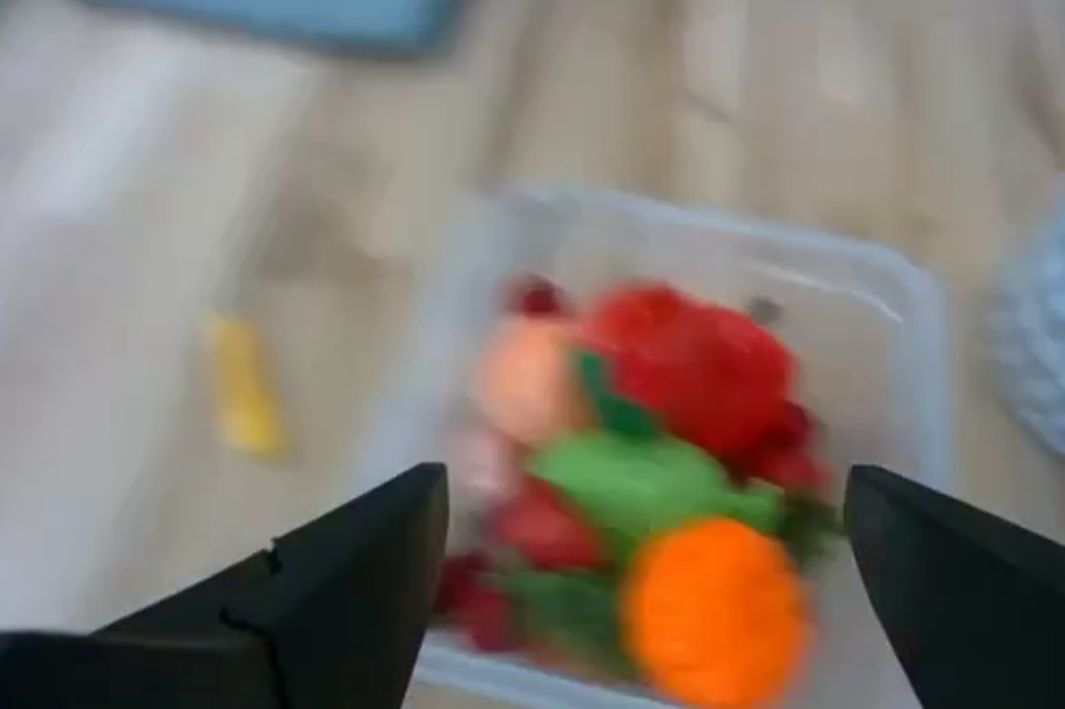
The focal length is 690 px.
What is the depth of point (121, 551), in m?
0.24
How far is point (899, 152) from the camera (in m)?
0.35
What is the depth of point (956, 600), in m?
0.08
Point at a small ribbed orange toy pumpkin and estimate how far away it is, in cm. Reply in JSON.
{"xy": [720, 629], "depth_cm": 17.8}
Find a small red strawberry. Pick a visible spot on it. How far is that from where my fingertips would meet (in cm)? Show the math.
Where the fingertips would meet: pixel (651, 493), depth ≈ 11.0 cm
Small red strawberry: pixel (536, 526), depth ≈ 21.7 cm
Ahead = object depth - fingertip depth = 21.7 - 11.0 = 10.7 cm
Right of the fingertips ≈ -2.6 cm
Down from the fingertips ≈ 2.9 cm
Distance = √(ahead² + right² + down²) = √(10.7² + (-2.6)² + 2.9²) = 11.4 cm
